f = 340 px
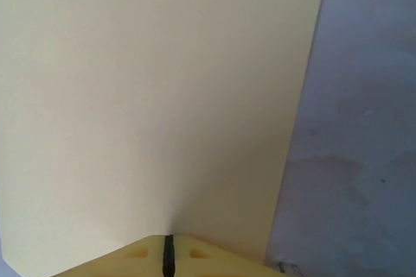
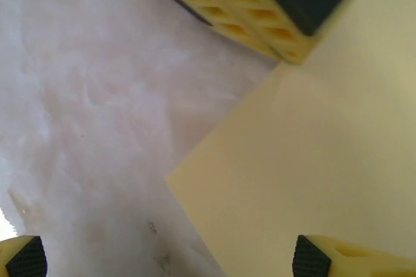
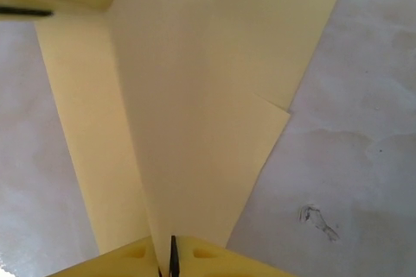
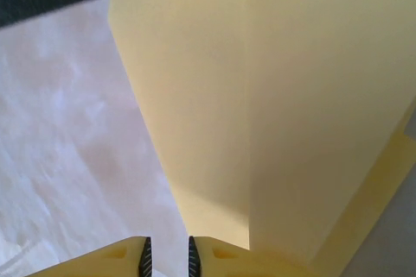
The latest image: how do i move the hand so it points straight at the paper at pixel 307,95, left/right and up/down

right: 0.035 m; up: 0.042 m

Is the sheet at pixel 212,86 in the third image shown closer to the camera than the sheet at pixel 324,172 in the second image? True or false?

true

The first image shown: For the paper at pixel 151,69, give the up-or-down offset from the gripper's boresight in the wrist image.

up: 0.048 m

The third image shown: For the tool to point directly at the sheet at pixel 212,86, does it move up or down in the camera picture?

up

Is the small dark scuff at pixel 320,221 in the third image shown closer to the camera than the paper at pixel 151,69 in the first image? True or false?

false

